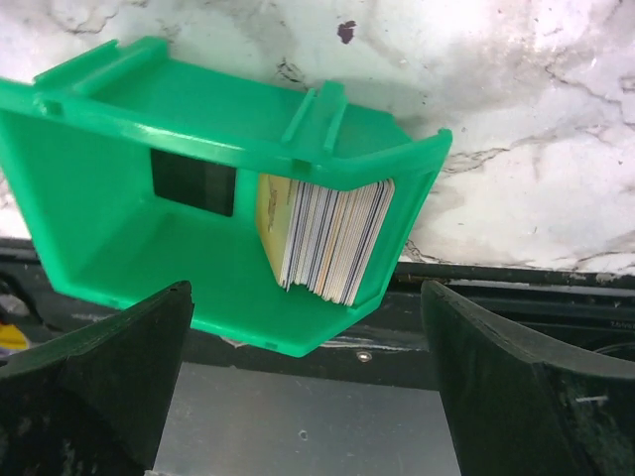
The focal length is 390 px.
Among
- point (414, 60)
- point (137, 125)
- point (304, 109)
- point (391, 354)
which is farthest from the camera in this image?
point (391, 354)

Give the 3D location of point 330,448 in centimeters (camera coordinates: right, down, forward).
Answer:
(1.2, 25.6, 47.5)

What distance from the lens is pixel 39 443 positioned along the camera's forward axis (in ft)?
0.23

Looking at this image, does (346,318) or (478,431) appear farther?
(346,318)

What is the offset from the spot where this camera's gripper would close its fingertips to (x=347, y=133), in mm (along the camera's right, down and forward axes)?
(17, -65, 15)

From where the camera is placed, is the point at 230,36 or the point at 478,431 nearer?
the point at 478,431

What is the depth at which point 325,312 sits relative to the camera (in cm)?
21.6

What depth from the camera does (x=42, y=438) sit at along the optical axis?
0.07m

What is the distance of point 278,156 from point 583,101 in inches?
5.71

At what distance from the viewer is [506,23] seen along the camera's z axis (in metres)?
0.16

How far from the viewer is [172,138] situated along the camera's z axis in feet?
0.44

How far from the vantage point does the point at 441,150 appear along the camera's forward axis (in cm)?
15.9

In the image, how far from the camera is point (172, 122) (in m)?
0.13

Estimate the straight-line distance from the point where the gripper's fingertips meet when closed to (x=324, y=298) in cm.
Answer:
7.3

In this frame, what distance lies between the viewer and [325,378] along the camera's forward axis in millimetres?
364

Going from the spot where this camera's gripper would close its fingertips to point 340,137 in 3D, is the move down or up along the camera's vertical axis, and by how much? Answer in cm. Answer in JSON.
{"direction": "up", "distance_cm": 6.2}

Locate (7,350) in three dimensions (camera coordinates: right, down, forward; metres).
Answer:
(-0.373, 0.131, 0.458)

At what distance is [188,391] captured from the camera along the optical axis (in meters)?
0.44

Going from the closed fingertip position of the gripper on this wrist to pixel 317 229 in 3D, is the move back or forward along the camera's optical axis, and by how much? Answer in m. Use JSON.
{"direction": "forward", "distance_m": 0.040}

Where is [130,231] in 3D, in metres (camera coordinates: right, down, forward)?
(-0.117, -0.006, 0.238)

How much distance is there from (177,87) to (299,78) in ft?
0.19

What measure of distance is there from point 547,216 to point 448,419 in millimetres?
145

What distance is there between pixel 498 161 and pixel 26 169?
0.22m

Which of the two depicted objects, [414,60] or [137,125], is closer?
[137,125]

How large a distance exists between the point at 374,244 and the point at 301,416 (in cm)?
31.3

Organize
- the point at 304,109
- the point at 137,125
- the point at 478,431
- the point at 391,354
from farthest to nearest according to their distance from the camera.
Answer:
the point at 391,354, the point at 304,109, the point at 137,125, the point at 478,431

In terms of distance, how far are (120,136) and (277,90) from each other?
0.268ft
